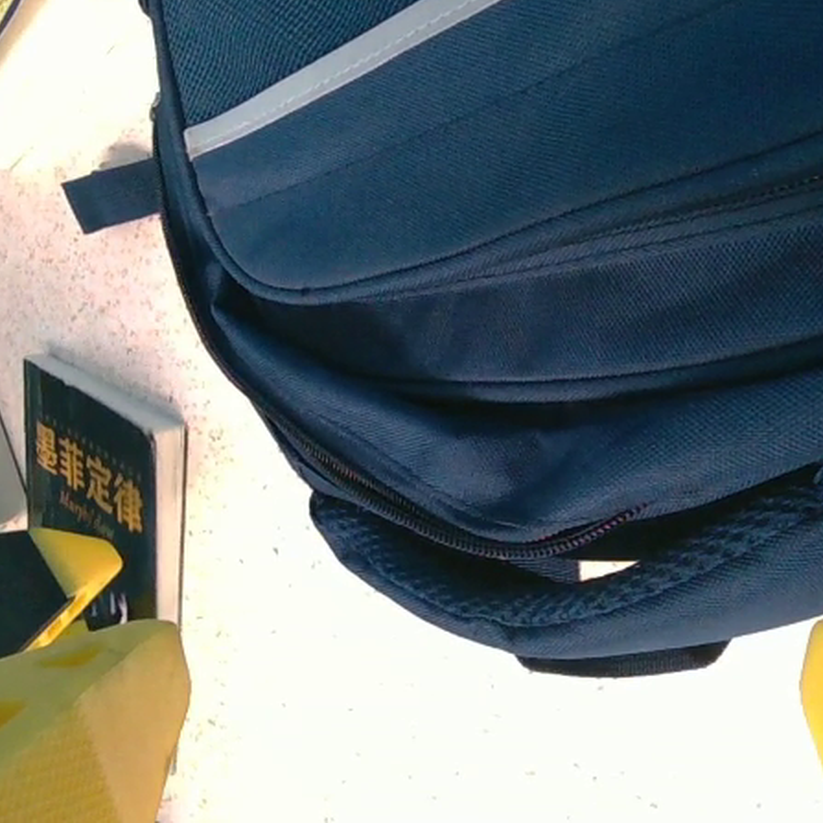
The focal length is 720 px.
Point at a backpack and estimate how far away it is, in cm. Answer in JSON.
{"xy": [803, 308], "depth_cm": 11.8}
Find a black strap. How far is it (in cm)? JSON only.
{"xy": [682, 658], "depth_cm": 16.4}
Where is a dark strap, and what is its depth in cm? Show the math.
Pixel: (116, 196)
Opposite edges: (107, 167), (123, 224)
Span in the image = √((123 - 107)² + (224 - 167)²) = 59 px
Real span ≈ 2.6 cm
Depth = focal length × real span / span in the image = 720 × 2.6 / 59 = 31.7 cm
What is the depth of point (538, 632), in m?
0.155
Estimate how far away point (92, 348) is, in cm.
39.4
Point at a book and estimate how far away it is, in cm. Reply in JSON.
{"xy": [104, 450], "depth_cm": 36.8}
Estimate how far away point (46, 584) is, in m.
0.284
